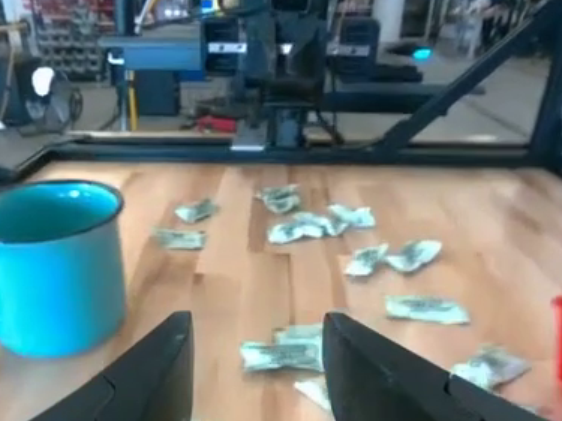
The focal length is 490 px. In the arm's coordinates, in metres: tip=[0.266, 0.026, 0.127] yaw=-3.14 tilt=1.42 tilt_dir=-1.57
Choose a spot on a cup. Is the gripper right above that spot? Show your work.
Cup: at (39, 249)
Spot straight below the gripper: below the image
Error right in the image ~ -0.120 m
Error up in the image ~ 0.170 m
Image right, in the arm's axes = (cos(yaw), sin(yaw)) = (cos(-3.14), sin(-3.14)) = (-1.000, -0.002)
Image up, in the arm's axes = (-sin(yaw), cos(yaw)) = (0.002, -1.000)
Move = error right * image right + error up * image up = -0.120 * (-1.000, -0.002) + 0.170 * (0.002, -1.000) = (0.120, -0.170) m
New position = tip + move = (0.266, 0.026) + (0.120, -0.170) = (0.386, -0.144) m
Distance to move = sqrt(0.120**2 + (-0.170)**2) = 0.208 m
Lined up (within 0.02 m)? 0.208 >= 0.02, so no
